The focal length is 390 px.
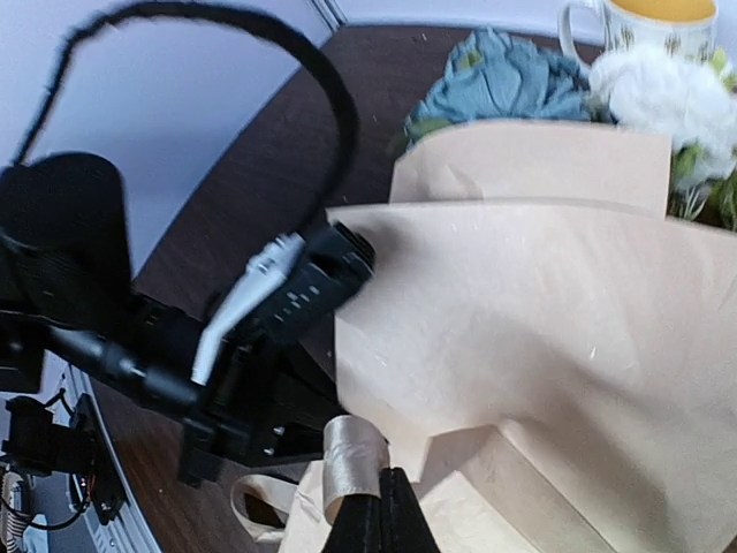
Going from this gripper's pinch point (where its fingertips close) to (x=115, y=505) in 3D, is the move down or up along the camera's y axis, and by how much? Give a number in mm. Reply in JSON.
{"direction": "down", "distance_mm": 217}

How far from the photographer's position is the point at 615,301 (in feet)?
0.439

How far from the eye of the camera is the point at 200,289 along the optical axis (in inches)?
16.51

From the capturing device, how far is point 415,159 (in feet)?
0.723

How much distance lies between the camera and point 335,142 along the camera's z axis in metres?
0.422

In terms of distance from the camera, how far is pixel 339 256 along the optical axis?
14.4 cm

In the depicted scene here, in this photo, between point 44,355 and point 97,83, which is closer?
point 44,355

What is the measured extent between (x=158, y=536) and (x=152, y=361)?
0.959 feet

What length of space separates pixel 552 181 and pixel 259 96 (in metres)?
0.539

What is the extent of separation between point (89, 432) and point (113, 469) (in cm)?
7.8

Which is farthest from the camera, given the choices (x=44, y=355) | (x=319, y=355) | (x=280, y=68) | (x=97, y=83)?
(x=280, y=68)

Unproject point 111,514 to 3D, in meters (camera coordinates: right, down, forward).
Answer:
(-0.315, 0.287, 0.331)

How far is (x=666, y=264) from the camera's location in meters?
0.121

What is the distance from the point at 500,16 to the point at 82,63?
55.3 centimetres

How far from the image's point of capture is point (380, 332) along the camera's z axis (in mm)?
190

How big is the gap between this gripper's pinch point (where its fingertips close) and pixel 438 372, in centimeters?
9.9

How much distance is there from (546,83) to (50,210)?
0.266 m

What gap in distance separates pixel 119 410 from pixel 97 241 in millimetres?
408

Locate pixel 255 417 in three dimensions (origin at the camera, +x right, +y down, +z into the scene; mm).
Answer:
(-53, 64, 161)

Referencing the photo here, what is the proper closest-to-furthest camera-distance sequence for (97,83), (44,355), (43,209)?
(43,209) → (44,355) → (97,83)

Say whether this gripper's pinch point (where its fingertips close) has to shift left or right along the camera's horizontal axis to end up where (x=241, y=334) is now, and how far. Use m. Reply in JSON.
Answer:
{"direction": "left", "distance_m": 0.061}

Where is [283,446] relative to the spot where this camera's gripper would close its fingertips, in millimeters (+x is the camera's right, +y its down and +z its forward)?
(-52, 41, 106)

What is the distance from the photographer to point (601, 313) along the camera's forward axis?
5.40 inches

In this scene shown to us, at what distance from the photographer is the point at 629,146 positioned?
132 mm

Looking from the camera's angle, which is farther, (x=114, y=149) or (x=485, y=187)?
(x=114, y=149)

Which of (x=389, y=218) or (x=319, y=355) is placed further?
(x=319, y=355)

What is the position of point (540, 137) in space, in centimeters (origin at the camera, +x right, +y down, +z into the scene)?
(7.6, -6.2, 16.0)
